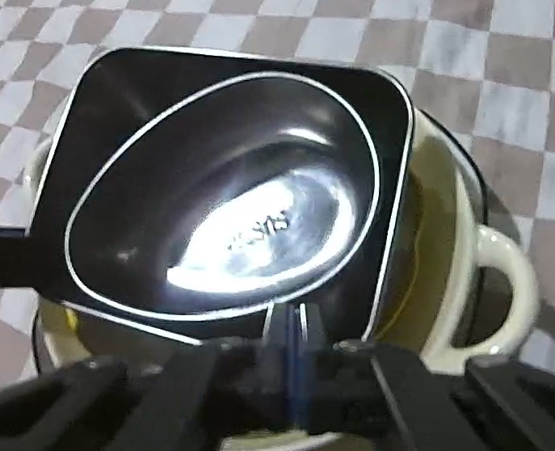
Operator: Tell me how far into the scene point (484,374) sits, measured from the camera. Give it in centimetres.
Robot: 8.4
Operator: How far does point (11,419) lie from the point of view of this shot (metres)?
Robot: 0.073
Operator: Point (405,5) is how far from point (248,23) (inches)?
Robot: 4.1
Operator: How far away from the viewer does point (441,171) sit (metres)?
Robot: 0.218
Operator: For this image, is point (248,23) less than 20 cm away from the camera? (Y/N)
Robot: N.
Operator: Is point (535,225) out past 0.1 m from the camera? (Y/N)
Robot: Y.
